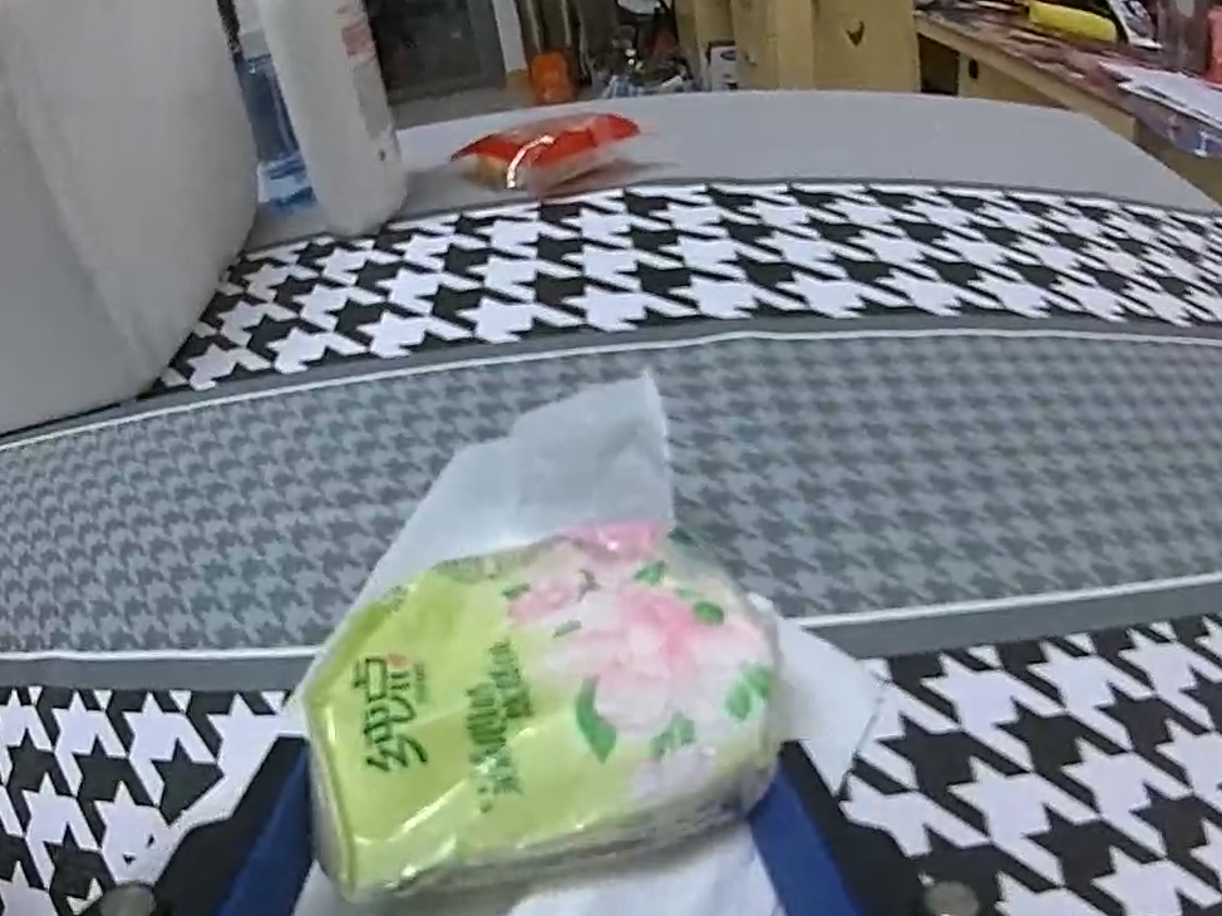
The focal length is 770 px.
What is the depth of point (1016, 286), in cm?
22.1
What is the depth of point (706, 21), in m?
2.00
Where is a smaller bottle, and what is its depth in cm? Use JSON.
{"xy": [281, 168], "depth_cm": 34.6}
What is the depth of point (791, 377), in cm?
20.0
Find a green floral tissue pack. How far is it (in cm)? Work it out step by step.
Position in the image: (518, 713)
Edge pixels: (313, 757), (776, 652)
Size in the image = sqrt((776 - 313)**2 + (757 - 652)**2) = 475 px
Real size ~ 7.0 cm
Depth = focal length * real size / size in the image = 770 * 7.0 / 475 = 11.3 cm
